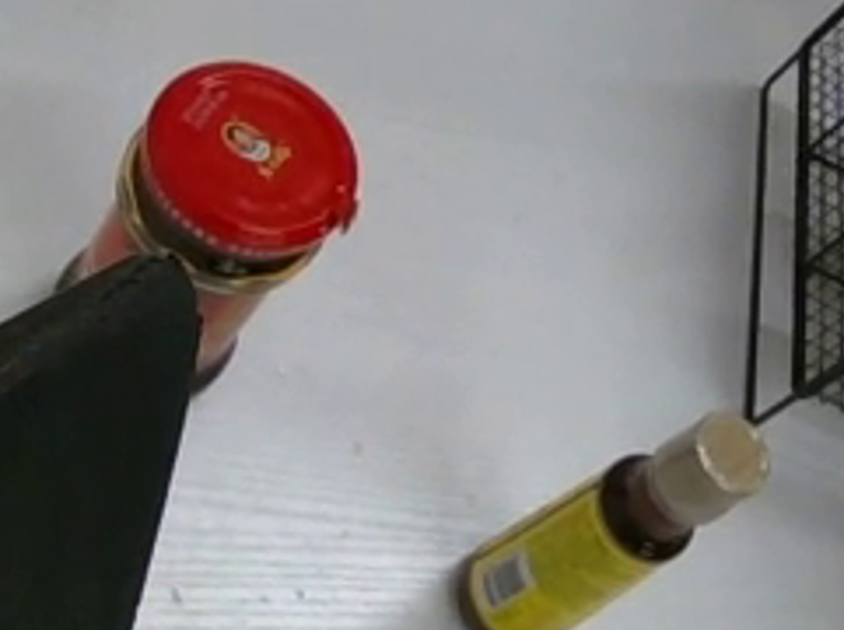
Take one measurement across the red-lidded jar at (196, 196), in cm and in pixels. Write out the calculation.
True size ≈ 6.0 cm
Edges: (130, 143), (295, 274)
Size in pixels = √((295 - 130)² + (274 - 143)²) = 211 px
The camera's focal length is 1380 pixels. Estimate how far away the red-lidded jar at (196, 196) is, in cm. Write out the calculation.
Distance from the camera = focal length · true size / size in pixels = 1380 · 6.0 / 211 = 39.2 cm
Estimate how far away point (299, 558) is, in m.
0.48
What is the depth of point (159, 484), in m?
0.14
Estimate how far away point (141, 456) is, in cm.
13.4
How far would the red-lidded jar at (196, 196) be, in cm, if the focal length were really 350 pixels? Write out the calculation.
Distance from the camera = focal length · true size / size in pixels = 350 · 6.0 / 211 = 10.0 cm
